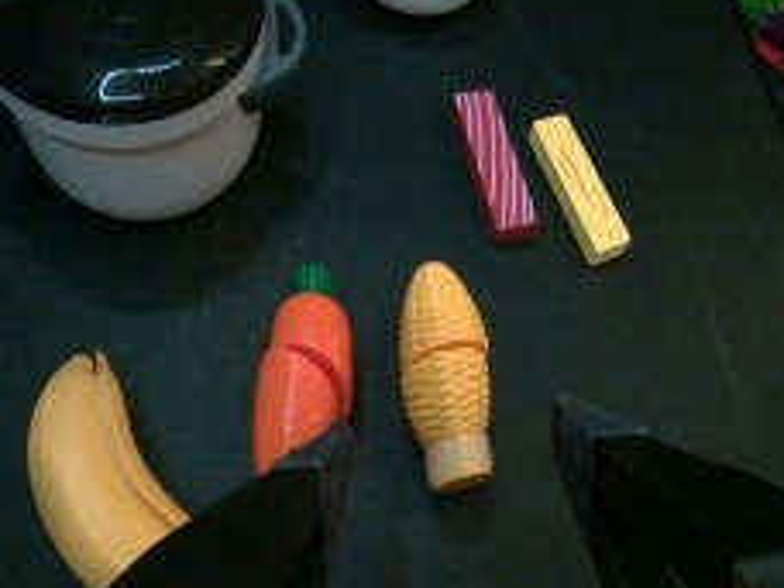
the corn cob at column 448, row 369 - width (millimeters): 37
the corn cob at column 448, row 369 depth value (millimeters): 216
